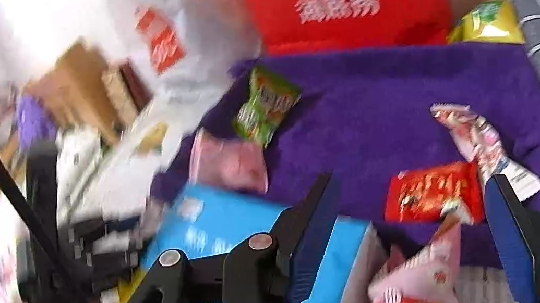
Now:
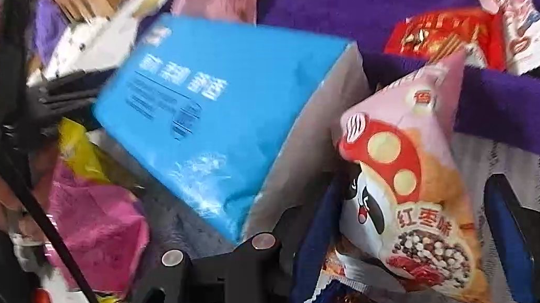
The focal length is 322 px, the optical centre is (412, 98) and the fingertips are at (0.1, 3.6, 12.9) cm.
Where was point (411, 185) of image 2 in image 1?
out of view
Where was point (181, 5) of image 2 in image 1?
[198, 168]
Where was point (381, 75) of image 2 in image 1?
[392, 239]
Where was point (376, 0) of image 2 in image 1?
[370, 156]
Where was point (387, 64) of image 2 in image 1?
[395, 231]
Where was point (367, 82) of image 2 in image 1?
[382, 246]
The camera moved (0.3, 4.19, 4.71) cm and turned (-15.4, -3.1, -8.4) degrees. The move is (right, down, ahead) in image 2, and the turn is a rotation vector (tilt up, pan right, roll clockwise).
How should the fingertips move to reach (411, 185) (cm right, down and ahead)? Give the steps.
Same point in image 1: out of view, so can't triangulate
Depth ≈ 8.8 cm
Right of the camera = (x - centre x) × depth / focal length = (411 - 412) × 8.8 / 322 = 0.0 cm
Down from the camera = (y - centre y) × depth / focal length = (185 - 98) × 8.8 / 322 = 2.4 cm
Offset = (right, down, depth) - fingertips = (0.0, 2.4, 8.8) - (0.1, 3.6, 12.9) = (-0.1, -1.2, -4.1) cm
Between the fingers? no
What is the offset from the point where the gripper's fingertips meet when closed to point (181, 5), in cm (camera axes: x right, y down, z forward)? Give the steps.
Same point in image 1: (198, 168)
Lens distortion: too large to triangulate
Depth ≈ 18.9 cm
Right of the camera ≈ -17.3 cm
Down from the camera ≈ -7.0 cm
Offset = (right, down, depth) - fingertips = (-17.3, -7.0, 18.9) - (0.1, 3.6, 12.9) = (-17.4, -10.6, 6.0) cm
Between the fingers? no
